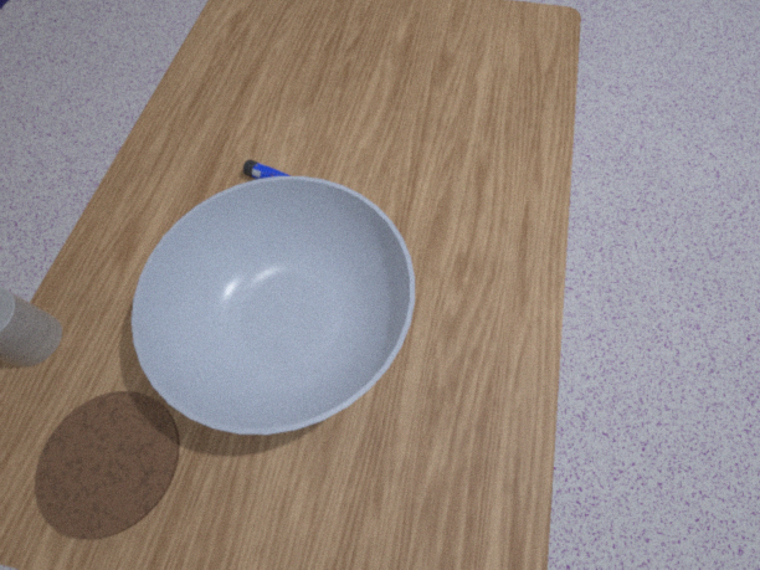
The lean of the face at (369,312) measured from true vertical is 51°.
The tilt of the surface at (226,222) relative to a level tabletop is 61°.
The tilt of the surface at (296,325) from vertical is 90°.
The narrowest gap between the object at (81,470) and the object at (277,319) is 3.4 centimetres.
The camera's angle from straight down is 26°.
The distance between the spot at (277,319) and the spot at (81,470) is 14.7 centimetres.
